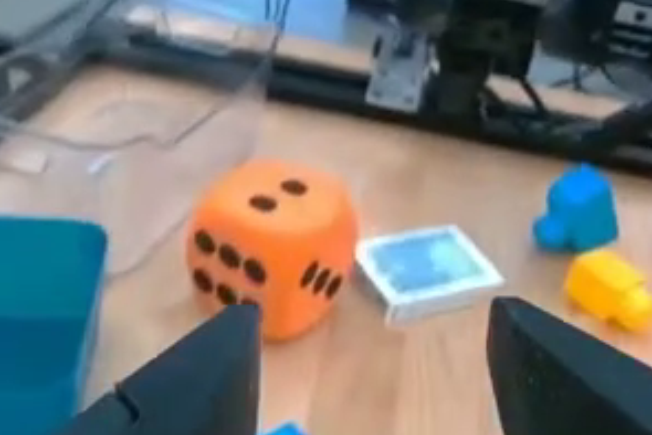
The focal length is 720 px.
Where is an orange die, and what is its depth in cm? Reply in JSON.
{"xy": [270, 237], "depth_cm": 39.5}
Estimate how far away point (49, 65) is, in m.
0.655
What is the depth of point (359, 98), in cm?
69.8
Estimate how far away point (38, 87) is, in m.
0.641
